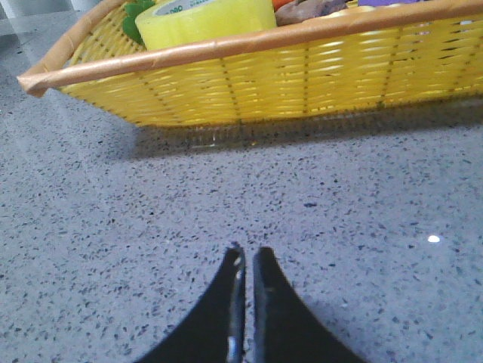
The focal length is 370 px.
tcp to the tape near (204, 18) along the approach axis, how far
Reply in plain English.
It's 0.188 meters.
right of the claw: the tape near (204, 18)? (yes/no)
no
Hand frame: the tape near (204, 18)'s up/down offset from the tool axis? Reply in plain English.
0.081 meters up relative to the gripper axis.
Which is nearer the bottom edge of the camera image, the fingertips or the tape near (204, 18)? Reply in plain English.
The fingertips are nearer the bottom of the camera image than the tape near (204, 18).
